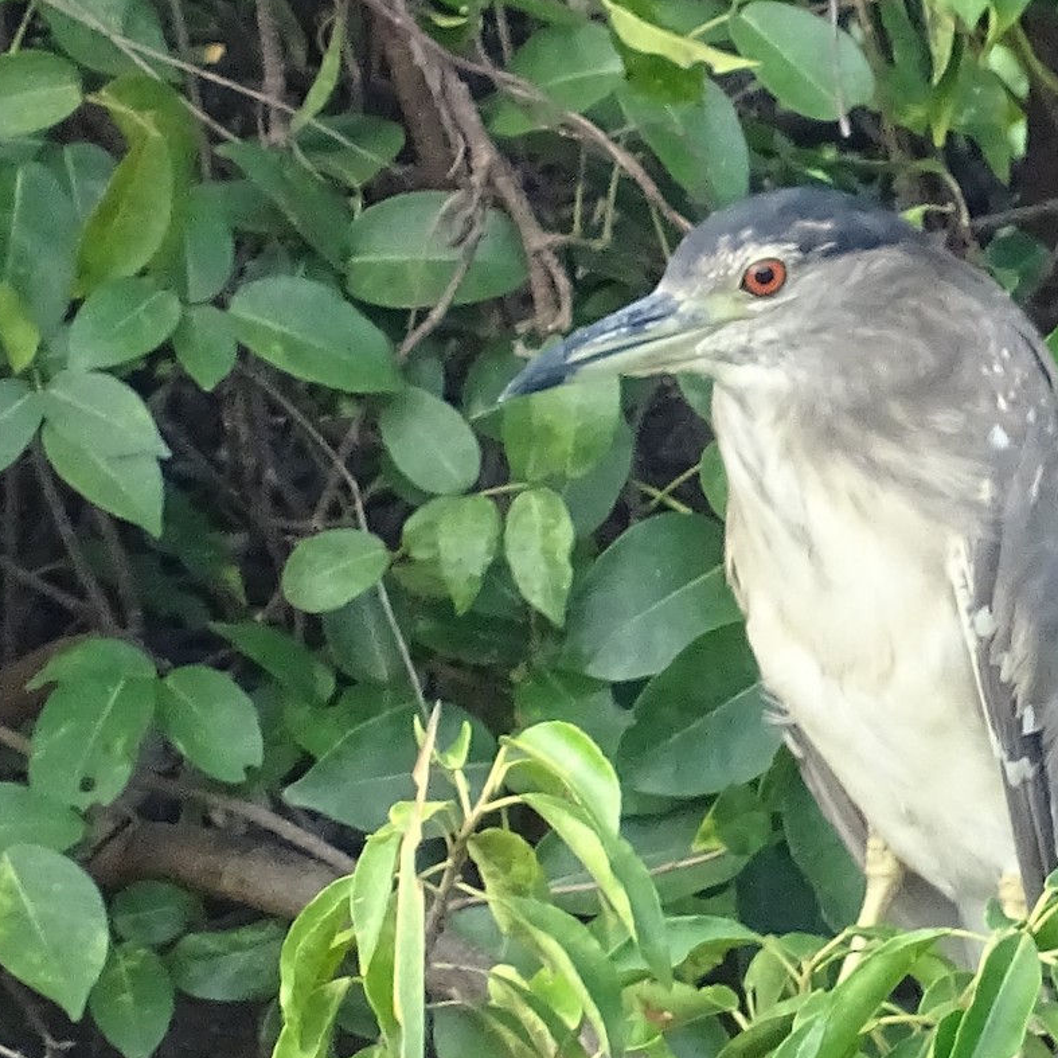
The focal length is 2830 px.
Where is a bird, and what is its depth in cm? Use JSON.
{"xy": [902, 542], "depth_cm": 102.7}
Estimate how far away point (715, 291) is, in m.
0.990
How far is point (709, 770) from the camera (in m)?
1.013
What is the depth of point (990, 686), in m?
1.032
